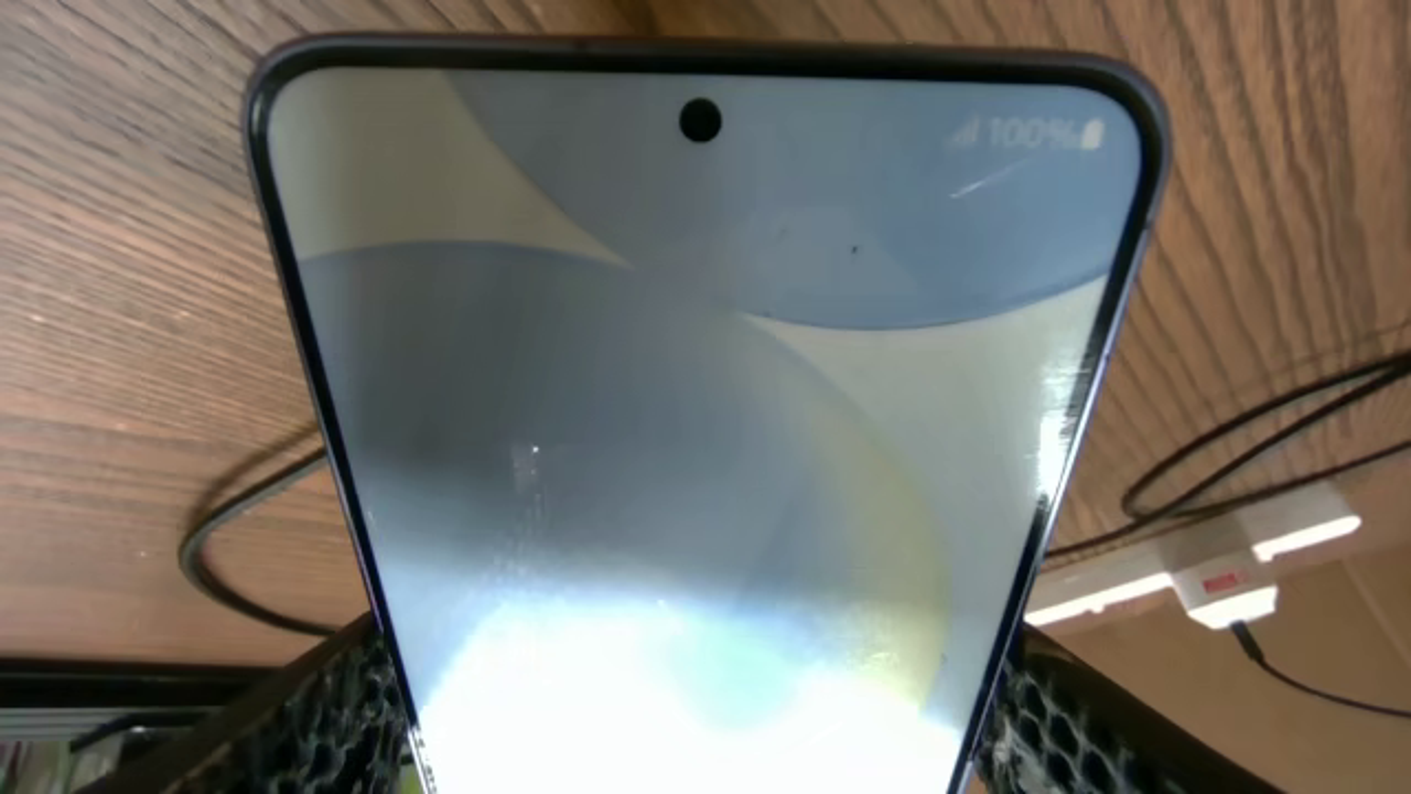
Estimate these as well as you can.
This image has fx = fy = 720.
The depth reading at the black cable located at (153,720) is 33 cm.
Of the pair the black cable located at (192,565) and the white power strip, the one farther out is the white power strip.
